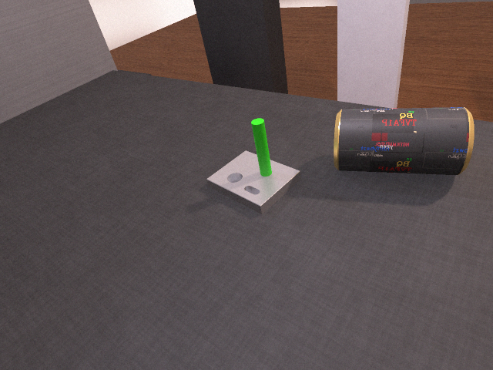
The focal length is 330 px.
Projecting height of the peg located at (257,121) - 66 millimetres
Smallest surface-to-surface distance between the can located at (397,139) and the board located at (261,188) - 37 millimetres
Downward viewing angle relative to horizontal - 38 deg
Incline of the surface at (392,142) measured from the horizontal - 60 deg
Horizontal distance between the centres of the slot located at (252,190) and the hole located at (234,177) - 33 millimetres
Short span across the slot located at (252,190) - 9 millimetres
